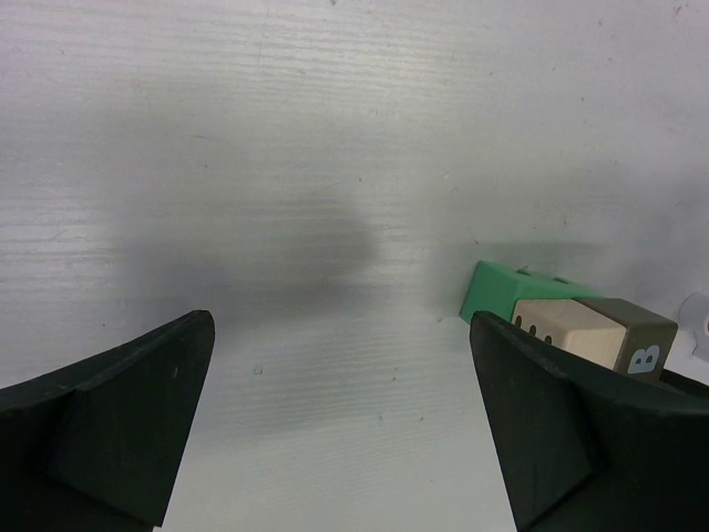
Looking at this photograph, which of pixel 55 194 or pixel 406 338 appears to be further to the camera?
pixel 406 338

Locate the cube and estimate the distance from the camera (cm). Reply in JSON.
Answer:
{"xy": [565, 331], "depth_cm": 15.0}

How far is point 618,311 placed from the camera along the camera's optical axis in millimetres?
169

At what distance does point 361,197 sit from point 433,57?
0.191 ft

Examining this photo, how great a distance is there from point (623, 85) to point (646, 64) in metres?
0.01

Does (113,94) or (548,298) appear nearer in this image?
(113,94)

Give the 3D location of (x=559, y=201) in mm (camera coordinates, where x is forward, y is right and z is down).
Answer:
(201, 93, -32)

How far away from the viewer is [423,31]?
155 millimetres

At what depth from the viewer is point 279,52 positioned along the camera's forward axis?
0.14 meters

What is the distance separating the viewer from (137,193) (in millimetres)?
141

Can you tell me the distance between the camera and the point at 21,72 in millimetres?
122

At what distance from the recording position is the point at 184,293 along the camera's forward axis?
156 mm

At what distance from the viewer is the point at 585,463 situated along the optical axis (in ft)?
0.24

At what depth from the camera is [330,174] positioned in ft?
0.53

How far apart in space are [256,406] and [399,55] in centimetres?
14.9

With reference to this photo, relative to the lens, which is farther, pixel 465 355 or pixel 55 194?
pixel 465 355

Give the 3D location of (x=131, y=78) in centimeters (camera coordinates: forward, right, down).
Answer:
(13.0, -7.0, -5.8)
